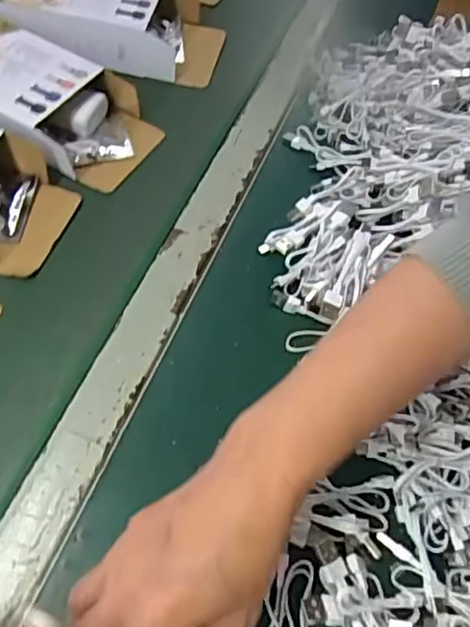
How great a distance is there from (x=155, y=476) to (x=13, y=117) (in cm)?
31.8

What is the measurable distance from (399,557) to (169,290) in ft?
0.790

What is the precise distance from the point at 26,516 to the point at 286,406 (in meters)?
0.193

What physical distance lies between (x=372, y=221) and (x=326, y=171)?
0.072 m

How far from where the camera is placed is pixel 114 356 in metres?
0.440

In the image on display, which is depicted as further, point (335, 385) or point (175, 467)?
point (175, 467)

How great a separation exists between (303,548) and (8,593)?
0.571ft

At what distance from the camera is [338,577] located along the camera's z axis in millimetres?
366

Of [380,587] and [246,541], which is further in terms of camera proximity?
[380,587]

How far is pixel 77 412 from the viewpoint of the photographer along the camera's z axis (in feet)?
1.388

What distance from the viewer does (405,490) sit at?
39.0 centimetres

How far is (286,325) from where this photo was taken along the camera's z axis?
463mm

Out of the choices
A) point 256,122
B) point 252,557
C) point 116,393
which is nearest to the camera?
point 252,557

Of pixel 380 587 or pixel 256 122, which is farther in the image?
pixel 256 122

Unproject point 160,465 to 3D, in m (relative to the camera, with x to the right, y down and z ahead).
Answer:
(-0.049, 0.098, 0.405)

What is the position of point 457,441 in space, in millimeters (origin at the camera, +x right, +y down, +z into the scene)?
(146, 83, 412)

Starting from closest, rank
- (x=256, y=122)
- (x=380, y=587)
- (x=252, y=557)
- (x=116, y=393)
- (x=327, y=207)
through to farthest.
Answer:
1. (x=252, y=557)
2. (x=380, y=587)
3. (x=116, y=393)
4. (x=327, y=207)
5. (x=256, y=122)

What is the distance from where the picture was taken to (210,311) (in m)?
0.467

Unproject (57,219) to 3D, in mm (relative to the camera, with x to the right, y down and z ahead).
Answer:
(-150, -80, 505)

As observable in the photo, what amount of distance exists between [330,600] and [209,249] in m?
0.267

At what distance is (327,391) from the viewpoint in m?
0.303

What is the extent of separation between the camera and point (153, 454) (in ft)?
1.345

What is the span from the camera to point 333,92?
0.571 meters
